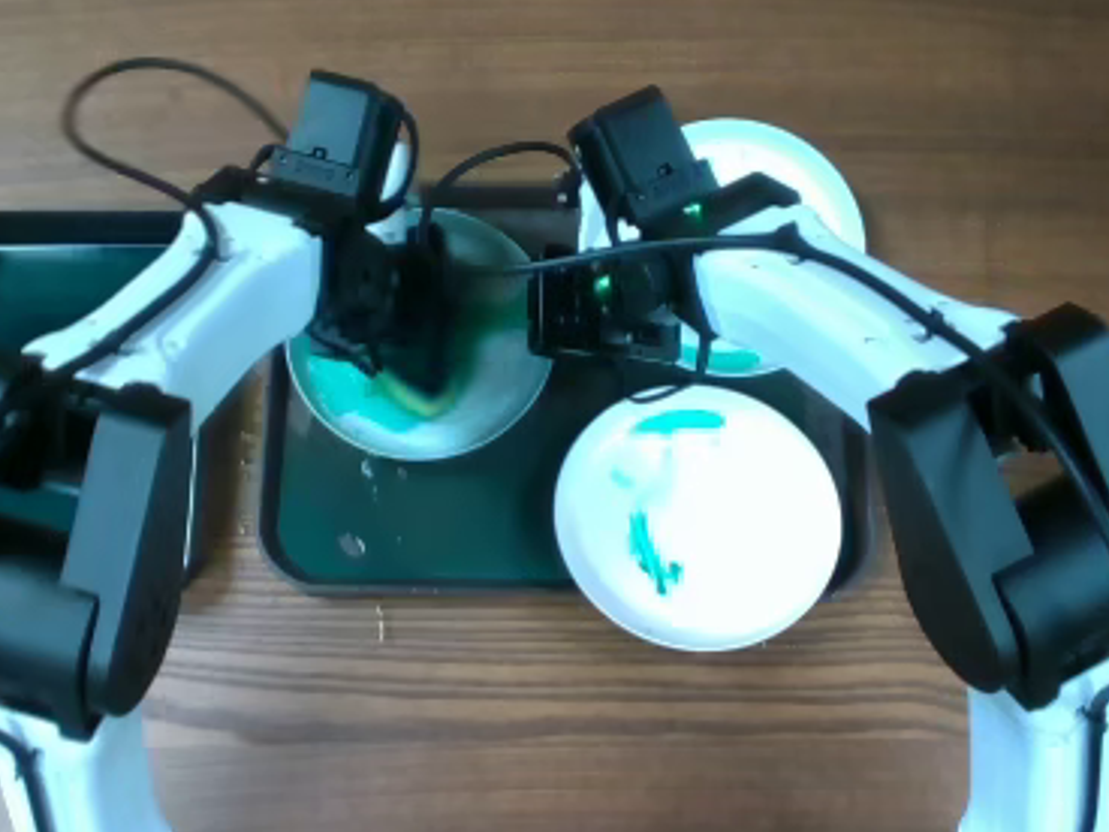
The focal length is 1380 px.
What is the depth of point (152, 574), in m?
0.50
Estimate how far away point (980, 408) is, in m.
0.54
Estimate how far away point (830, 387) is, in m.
0.60
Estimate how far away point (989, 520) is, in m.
0.50
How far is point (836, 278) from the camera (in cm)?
60.1
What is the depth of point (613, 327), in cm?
83.1
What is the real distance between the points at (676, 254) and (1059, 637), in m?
0.27
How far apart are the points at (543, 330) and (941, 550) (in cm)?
37.2
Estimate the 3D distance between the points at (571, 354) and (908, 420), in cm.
37.6
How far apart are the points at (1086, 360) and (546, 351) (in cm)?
39.4
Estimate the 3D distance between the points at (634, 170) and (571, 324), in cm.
13.0
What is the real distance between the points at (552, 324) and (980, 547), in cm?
38.3
